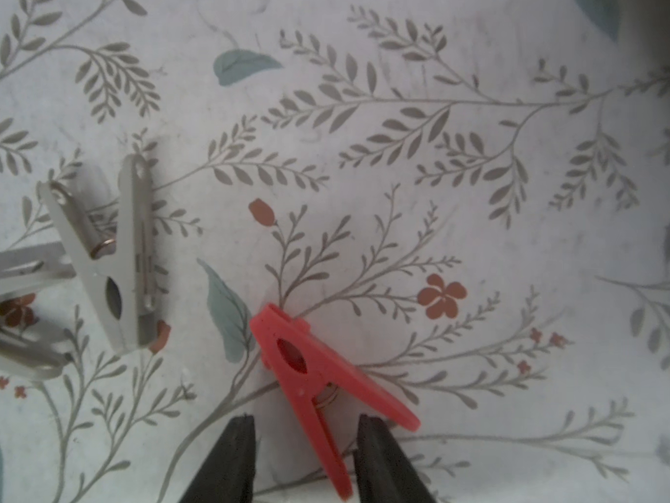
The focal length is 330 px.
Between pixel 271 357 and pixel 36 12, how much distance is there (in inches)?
5.46

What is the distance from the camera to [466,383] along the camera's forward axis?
109mm

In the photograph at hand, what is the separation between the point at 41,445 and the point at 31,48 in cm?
12.5

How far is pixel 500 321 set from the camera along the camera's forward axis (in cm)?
11.2

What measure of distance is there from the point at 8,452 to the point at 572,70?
22.0 centimetres

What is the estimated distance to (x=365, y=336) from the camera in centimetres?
10.8

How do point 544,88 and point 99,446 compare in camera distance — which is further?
point 544,88

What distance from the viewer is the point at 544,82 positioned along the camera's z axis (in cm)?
11.9

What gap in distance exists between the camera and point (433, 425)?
0.107 meters

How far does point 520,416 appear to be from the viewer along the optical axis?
11.0 cm

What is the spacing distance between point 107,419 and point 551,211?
0.158 meters

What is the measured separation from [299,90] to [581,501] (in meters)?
0.152

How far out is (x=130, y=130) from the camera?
0.348 feet

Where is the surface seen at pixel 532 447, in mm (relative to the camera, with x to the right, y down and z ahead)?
(61, 57, 110)

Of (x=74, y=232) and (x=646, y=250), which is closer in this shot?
(x=74, y=232)

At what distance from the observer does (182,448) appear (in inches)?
3.93

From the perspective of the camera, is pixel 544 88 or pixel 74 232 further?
pixel 544 88

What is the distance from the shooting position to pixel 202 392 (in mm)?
102

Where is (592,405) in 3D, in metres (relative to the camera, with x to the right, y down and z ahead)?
(0.080, 0.046, 0.112)

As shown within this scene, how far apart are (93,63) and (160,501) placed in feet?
0.452

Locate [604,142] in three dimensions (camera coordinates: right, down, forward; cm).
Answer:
(8.9, -3.4, 11.9)
